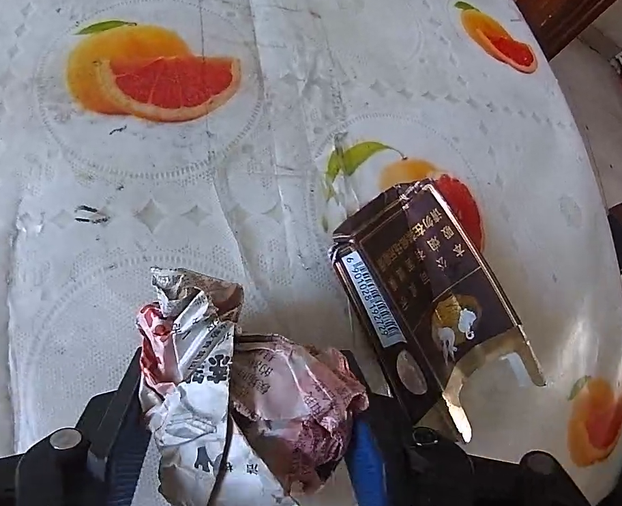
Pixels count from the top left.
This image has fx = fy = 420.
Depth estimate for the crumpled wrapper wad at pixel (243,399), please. about 88 mm
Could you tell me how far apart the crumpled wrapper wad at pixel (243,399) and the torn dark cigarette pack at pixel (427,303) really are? about 71 mm
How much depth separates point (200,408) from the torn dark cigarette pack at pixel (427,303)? about 51 mm
